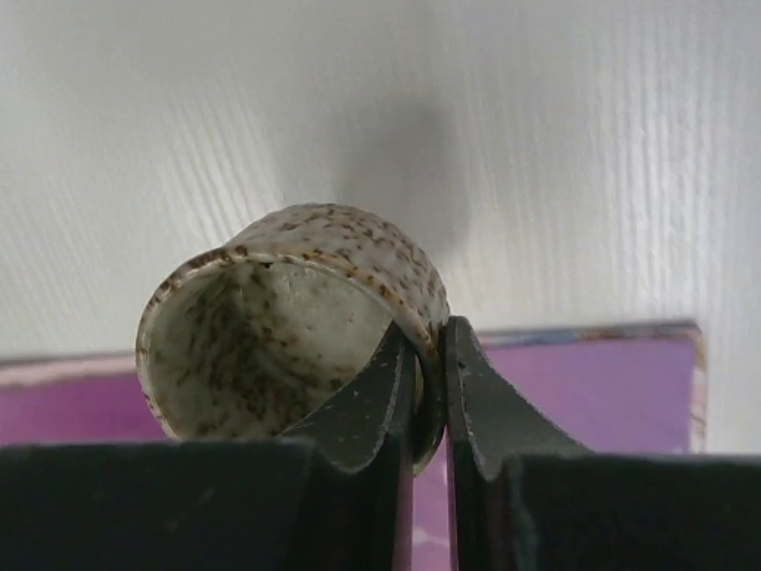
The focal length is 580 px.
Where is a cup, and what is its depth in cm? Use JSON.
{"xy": [294, 286], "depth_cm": 16.0}
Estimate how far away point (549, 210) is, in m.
0.19
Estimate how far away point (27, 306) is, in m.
0.22
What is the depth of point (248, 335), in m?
0.16
